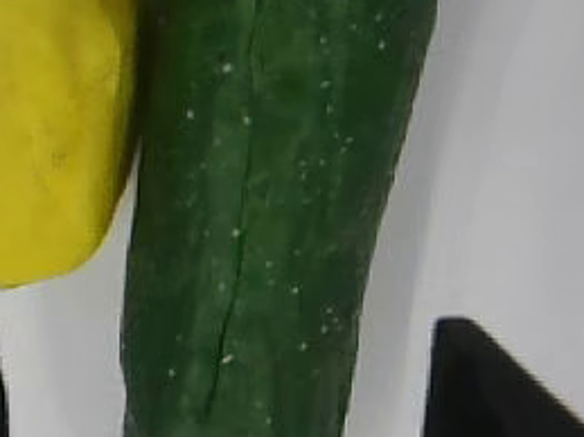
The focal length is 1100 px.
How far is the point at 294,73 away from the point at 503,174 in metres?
0.06

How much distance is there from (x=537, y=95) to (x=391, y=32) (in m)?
0.05

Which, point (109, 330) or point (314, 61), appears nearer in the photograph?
point (314, 61)

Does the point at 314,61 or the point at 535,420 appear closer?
the point at 535,420

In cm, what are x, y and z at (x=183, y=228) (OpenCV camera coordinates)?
(-1.7, 0.2, 17.4)

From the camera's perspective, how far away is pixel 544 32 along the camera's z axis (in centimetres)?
19.9

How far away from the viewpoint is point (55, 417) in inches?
9.22

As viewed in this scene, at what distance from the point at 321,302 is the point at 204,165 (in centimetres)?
3.0

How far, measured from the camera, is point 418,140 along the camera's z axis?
0.681ft

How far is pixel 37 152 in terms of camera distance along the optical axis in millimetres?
173

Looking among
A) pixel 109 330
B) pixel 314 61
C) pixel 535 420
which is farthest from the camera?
pixel 109 330

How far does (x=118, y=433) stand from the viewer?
23.4 cm

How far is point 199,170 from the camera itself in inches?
6.68

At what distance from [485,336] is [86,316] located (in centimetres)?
12.7

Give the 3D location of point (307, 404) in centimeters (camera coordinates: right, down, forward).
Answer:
(0.3, 3.1, 18.7)

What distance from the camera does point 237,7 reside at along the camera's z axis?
0.519 feet

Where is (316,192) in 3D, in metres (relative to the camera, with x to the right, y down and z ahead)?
(0.004, -0.004, 0.169)

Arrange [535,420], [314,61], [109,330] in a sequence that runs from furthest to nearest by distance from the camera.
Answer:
[109,330] > [314,61] > [535,420]

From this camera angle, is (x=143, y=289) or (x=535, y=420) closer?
(x=535, y=420)

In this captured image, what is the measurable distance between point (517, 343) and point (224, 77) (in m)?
0.09

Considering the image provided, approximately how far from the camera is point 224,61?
162mm

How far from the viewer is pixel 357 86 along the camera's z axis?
0.16 meters

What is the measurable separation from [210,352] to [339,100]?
0.153 ft
